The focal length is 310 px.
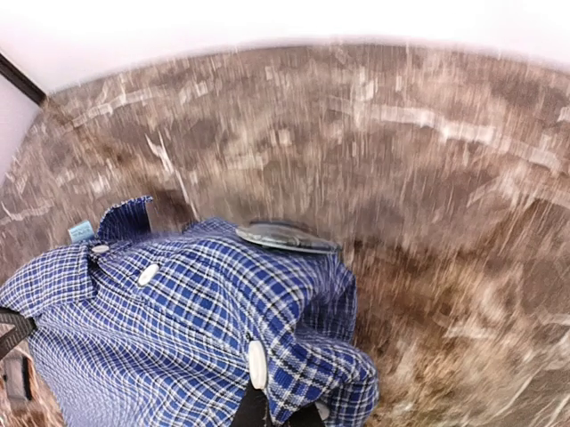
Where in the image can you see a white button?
[256, 365]

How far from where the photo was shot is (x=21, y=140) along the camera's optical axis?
531 millimetres

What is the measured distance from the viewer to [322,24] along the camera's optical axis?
1.119 ft

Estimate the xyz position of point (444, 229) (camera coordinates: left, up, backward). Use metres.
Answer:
(-0.147, -0.013, -0.240)

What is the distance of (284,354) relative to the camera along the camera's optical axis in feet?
0.268

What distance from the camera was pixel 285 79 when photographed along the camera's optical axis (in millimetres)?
352

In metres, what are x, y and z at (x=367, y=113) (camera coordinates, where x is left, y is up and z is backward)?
(-0.096, 0.107, -0.304)

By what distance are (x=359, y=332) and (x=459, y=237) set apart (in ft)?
0.390

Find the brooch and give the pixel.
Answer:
(287, 237)

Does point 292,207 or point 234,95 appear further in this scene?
point 234,95

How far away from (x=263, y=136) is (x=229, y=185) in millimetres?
66

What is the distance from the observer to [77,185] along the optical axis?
1.283 feet

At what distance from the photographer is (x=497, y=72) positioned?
11.04 inches

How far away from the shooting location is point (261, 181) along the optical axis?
305 mm

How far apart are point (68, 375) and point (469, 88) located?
1.516 ft

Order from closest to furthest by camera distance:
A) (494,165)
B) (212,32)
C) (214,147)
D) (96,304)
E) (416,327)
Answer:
(96,304)
(416,327)
(494,165)
(214,147)
(212,32)

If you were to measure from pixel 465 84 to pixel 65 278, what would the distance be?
0.425 meters

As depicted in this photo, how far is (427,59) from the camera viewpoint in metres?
0.312

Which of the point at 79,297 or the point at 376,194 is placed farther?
the point at 376,194
